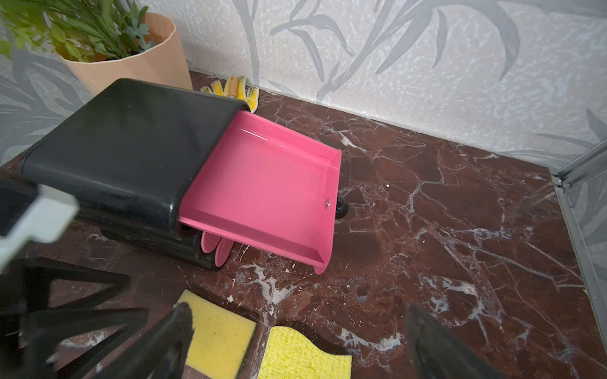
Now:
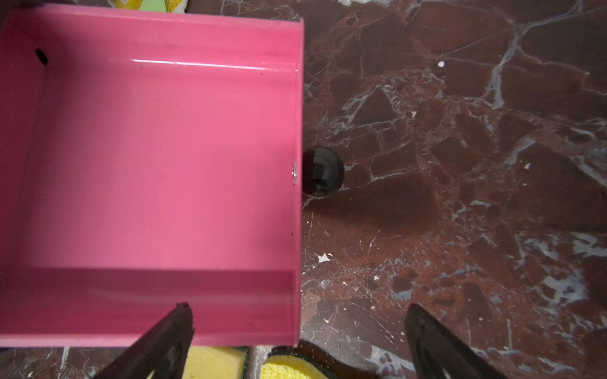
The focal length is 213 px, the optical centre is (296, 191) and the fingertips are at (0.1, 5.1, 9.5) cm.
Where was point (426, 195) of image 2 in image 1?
[377, 245]
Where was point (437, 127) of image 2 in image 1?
[384, 213]
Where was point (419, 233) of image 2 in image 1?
[373, 264]
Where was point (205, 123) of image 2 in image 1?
[282, 174]
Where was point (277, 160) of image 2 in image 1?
[317, 198]
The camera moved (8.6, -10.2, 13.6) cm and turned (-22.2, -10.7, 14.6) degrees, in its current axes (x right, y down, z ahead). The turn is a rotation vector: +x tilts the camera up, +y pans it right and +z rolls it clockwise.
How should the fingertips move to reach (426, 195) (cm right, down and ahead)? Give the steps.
Match in image 1: (377, 245)
Lens distortion: small, but non-square pixels can throw off triangulation
Depth by eye ≈ 20.4 cm
Right of the camera = (x - centre x) · depth / focal length = (426 - 296) · 20.4 / 213 = 12.5 cm
Down from the camera = (y - centre y) · depth / focal length = (195 - 191) · 20.4 / 213 = 0.4 cm
Offset = (right, down, depth) - fingertips = (12.5, 0.4, 20.4) - (0.1, 5.1, 9.5) = (12.4, -4.7, 10.9) cm
If I closed now, would that point be between the fingertips? no
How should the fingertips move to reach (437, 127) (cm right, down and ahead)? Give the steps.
Match in image 1: (384, 213)
Lens distortion: small, but non-square pixels can throw off triangulation
Depth by eye ≈ 21.2 cm
Right of the camera ≈ 14.0 cm
Down from the camera ≈ -5.9 cm
Offset = (right, down, depth) - fingertips = (14.0, -5.9, 21.2) - (0.1, 5.1, 9.5) = (13.9, -11.0, 11.7) cm
If I closed now, would that point be between the fingertips? no
